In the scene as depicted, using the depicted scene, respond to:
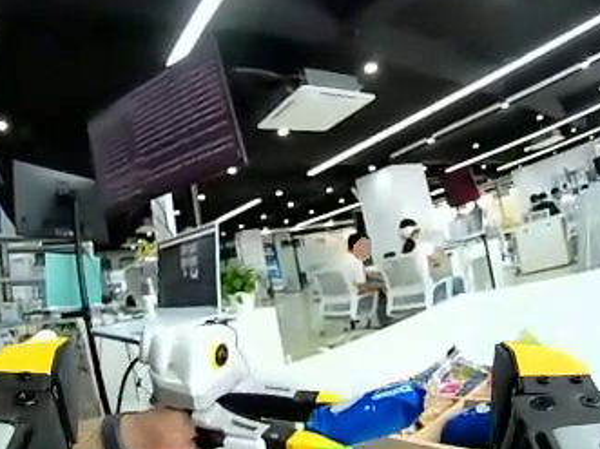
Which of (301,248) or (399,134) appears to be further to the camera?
(301,248)

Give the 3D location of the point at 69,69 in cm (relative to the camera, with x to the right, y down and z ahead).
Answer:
(-210.6, -135.5, 280.7)

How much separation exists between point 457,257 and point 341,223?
6.976ft

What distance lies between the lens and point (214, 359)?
0.312 metres

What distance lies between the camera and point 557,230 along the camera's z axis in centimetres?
462.7

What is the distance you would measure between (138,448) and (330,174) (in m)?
5.494

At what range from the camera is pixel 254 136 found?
4611mm

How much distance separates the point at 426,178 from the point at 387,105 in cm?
161.8

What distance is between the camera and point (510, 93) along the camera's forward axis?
465.8cm

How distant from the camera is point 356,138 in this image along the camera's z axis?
516.1cm

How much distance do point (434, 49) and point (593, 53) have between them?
8.818 ft

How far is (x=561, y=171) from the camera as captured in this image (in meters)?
4.998

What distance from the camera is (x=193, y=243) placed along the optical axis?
1.058 meters

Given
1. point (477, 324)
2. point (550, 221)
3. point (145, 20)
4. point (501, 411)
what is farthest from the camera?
point (550, 221)

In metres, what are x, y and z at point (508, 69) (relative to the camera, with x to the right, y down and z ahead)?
(2.423, -1.689, 3.640)

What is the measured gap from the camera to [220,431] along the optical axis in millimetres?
281

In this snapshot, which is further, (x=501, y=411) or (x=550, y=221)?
(x=550, y=221)

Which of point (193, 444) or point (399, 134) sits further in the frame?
point (399, 134)

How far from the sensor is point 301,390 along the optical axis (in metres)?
0.343

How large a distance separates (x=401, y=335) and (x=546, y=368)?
2.992 ft

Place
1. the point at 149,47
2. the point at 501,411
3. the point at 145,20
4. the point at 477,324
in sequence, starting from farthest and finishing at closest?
the point at 149,47, the point at 145,20, the point at 477,324, the point at 501,411

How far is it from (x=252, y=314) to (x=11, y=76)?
10.069 ft

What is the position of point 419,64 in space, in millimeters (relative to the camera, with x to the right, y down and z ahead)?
(1325, -1709, 3745)
